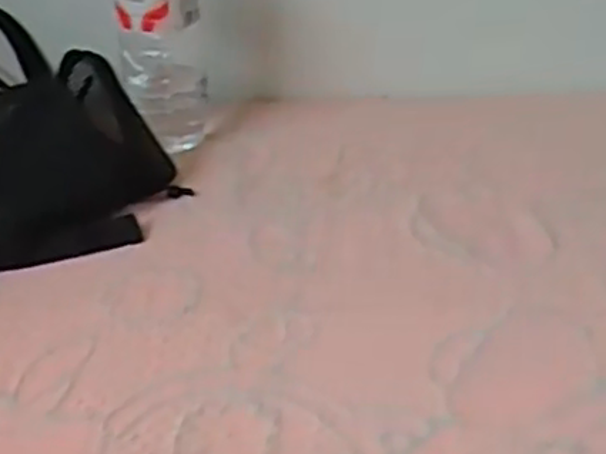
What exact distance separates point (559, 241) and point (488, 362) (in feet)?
0.455

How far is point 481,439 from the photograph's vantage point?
48.4cm

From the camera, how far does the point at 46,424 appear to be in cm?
48.8

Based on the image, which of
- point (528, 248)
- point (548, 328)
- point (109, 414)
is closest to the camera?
point (109, 414)

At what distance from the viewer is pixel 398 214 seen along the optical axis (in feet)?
2.213

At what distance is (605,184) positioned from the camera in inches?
27.95

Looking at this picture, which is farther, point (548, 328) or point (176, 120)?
point (176, 120)

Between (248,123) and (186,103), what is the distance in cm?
7.6

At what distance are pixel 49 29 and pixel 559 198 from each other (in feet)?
2.315

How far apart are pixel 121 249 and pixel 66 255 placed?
4.0cm

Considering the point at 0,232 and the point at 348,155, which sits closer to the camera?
the point at 0,232

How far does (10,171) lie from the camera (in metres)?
0.694

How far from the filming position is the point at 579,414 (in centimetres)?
50.0

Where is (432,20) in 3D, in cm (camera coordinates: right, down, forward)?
(14.7, -24.3, 112.6)

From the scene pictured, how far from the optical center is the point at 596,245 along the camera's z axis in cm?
63.4

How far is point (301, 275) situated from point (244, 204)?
10.2cm

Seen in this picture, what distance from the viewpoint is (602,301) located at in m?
0.583

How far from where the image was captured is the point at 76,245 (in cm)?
63.8

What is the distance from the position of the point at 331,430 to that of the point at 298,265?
0.517ft

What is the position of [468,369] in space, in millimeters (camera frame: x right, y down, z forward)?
(89, 79, 531)

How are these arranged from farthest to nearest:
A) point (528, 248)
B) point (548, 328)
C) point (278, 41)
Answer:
1. point (278, 41)
2. point (528, 248)
3. point (548, 328)

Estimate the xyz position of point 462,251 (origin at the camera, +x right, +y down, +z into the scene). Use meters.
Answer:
(0.102, 0.016, 0.632)

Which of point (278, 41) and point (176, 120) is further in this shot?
point (278, 41)
